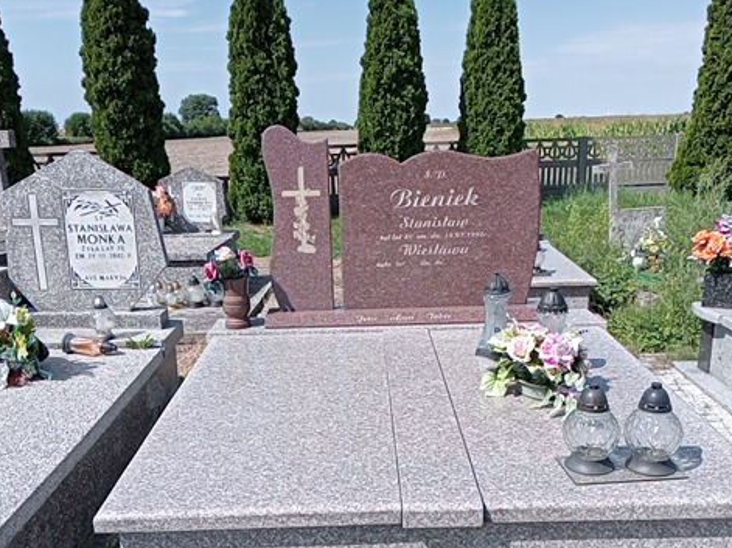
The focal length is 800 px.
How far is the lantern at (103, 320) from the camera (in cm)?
380.8
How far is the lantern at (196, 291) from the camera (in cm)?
580.0
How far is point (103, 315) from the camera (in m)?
3.75
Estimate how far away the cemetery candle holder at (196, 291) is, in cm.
580.0
